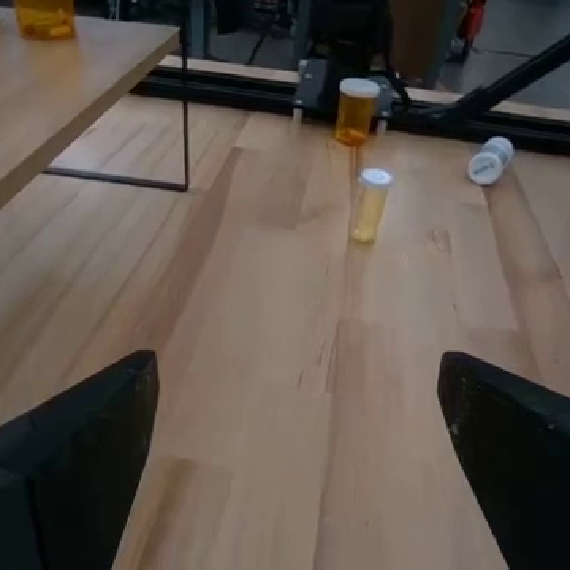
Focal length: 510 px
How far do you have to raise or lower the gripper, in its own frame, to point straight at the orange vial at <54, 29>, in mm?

up: 106 mm

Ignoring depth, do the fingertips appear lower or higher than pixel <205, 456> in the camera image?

higher

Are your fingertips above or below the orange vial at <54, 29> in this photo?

below

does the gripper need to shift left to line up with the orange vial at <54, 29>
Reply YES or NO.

YES

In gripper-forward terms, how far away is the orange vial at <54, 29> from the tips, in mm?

around 301 mm

